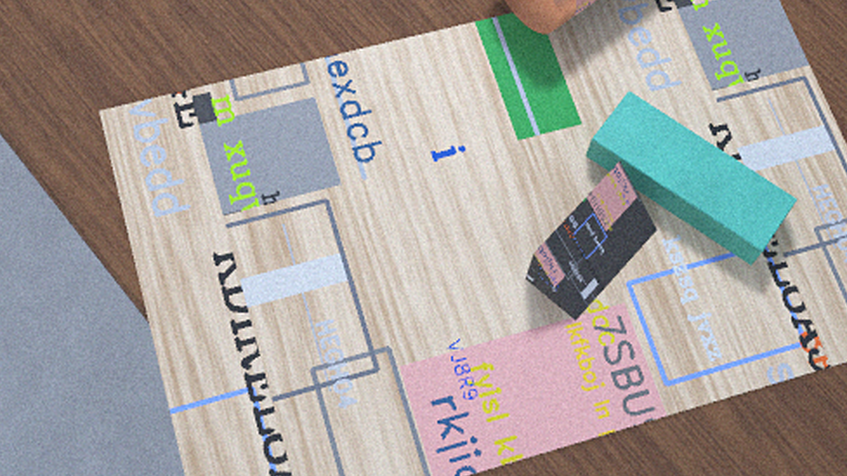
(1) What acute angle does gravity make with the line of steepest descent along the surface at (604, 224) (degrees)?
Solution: Roughly 44°.
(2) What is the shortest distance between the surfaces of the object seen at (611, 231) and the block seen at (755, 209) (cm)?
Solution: Roughly 1.0 centimeters.
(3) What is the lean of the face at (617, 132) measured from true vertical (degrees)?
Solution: Roughly 90°.
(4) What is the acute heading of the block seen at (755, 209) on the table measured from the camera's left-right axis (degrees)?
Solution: Roughly 36°.
